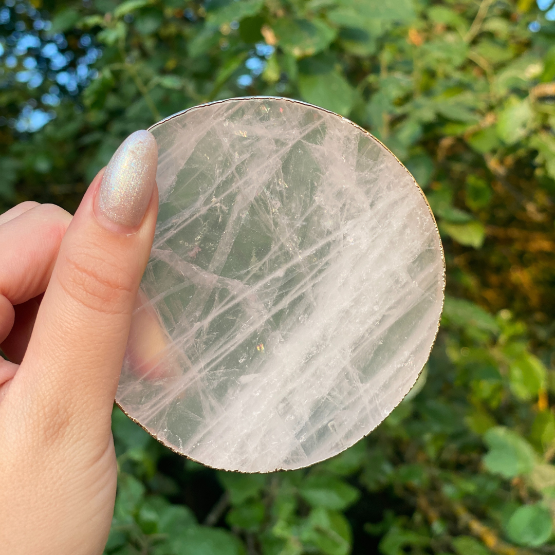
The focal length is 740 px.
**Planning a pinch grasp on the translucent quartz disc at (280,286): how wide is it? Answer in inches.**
Roughly 3.6 inches.

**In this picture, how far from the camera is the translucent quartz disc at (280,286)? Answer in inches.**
Roughly 7.3 inches.

